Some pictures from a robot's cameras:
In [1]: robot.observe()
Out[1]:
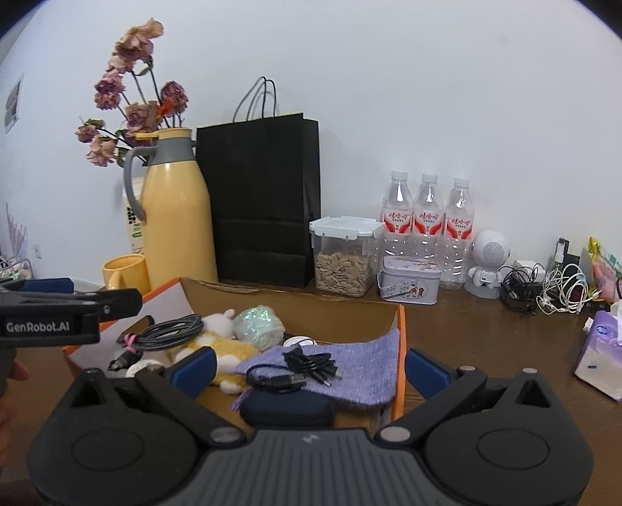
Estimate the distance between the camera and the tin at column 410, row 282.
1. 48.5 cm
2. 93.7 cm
1
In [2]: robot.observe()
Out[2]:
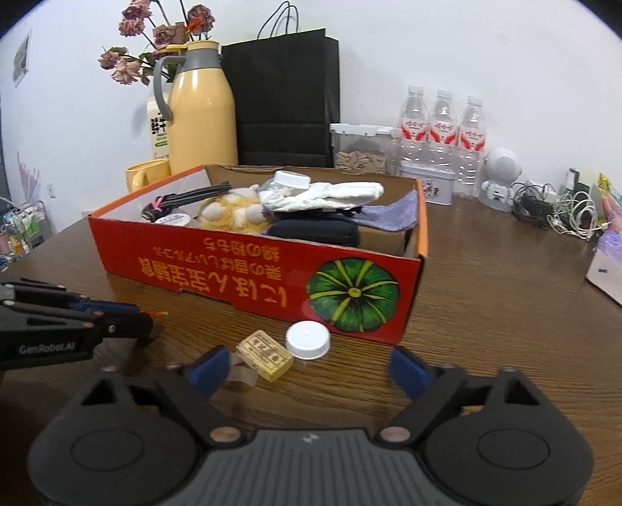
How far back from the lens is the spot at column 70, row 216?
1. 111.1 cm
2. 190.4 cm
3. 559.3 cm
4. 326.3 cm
1
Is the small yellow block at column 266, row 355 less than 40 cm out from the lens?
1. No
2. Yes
2
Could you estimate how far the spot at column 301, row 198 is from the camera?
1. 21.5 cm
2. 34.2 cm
1
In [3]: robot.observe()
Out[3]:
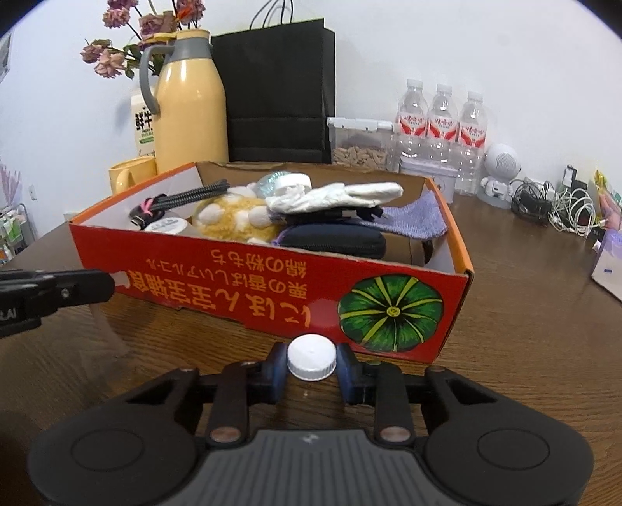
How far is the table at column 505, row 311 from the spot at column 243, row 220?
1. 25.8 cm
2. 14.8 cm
1
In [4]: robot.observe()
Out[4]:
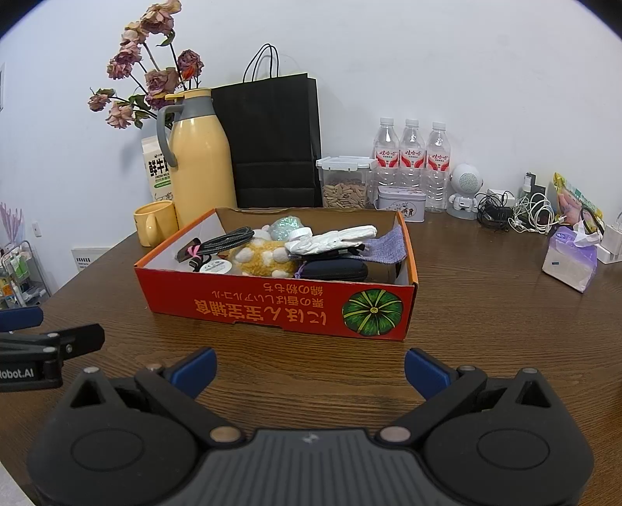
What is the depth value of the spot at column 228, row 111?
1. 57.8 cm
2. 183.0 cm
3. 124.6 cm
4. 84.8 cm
1
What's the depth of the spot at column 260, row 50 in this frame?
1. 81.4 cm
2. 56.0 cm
2
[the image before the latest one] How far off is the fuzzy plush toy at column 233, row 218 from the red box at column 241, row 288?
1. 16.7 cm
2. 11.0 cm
2
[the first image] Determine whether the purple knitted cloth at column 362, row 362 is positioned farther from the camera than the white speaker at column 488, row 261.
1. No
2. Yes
1
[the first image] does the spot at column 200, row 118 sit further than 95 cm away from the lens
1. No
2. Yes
1
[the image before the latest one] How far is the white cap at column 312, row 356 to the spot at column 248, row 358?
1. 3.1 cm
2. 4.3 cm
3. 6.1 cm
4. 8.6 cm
3
